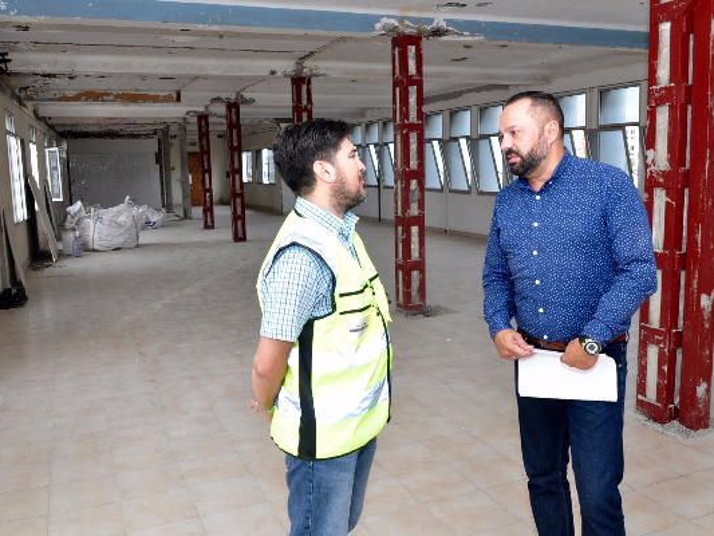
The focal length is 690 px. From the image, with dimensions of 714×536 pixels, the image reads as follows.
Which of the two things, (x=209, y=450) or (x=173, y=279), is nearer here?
(x=209, y=450)

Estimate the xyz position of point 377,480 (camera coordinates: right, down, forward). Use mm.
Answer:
(94, 994, 3242)

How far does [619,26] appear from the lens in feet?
24.5

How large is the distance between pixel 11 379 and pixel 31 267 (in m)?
6.22

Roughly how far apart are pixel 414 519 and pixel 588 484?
994mm

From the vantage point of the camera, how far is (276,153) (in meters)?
1.73

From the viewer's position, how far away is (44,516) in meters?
2.99

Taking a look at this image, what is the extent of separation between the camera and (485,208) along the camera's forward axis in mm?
13368

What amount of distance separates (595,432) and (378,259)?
29.2ft

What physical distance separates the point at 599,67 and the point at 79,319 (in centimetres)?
782

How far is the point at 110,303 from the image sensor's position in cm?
783

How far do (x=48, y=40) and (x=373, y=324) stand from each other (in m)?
7.02

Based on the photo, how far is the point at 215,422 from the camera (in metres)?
4.06

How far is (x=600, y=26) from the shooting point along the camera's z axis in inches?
292

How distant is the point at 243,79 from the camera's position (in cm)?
1074

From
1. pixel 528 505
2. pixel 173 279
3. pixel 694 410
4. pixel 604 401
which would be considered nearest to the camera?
pixel 604 401

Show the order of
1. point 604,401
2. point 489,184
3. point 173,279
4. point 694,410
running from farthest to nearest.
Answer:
point 489,184 > point 173,279 > point 694,410 > point 604,401

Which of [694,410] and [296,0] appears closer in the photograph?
[694,410]

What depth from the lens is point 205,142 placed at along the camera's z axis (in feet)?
53.5

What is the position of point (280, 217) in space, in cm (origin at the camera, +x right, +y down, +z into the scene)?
(-226, -149, 2051)

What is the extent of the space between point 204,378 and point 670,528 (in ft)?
10.6

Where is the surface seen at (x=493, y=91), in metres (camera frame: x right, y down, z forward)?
(2.45, -3.16, 12.42)

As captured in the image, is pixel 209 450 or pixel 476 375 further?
pixel 476 375
